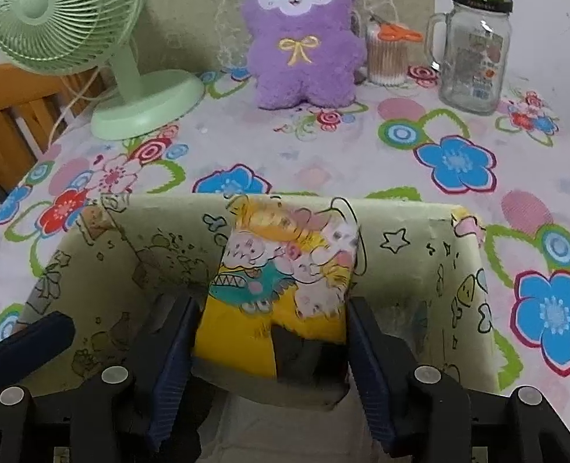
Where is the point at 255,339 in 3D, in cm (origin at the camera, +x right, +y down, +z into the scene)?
(-0.8, 3.2, 10.2)

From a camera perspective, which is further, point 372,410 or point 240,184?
point 240,184

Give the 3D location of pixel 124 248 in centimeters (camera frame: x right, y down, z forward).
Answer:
(-9.4, 1.1, 19.5)

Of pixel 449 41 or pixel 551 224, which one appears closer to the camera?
pixel 551 224

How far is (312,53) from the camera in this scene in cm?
35.8

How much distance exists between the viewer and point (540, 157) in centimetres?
30.5

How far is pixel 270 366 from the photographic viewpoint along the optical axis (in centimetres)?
9.8

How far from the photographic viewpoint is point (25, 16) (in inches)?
9.55

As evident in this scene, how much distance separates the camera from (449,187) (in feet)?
0.953

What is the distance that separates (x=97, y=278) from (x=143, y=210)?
0.049m

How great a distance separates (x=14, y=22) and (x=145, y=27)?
0.257m

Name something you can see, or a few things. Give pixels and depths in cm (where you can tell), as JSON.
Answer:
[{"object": "colourful cartoon-print soft pack", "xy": [290, 271], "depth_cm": 11.9}, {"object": "glass mug jar", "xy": [474, 49]}, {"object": "green desk fan", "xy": [63, 3], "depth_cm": 24.5}, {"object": "purple plush toy", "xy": [302, 32], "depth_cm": 35.1}]

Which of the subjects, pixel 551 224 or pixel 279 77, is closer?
pixel 551 224

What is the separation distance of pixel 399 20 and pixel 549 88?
0.928 feet

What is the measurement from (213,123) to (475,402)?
0.400 metres

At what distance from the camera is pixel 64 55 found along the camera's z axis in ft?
0.977

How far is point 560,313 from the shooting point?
7.75 inches

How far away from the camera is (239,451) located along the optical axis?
0.482 feet
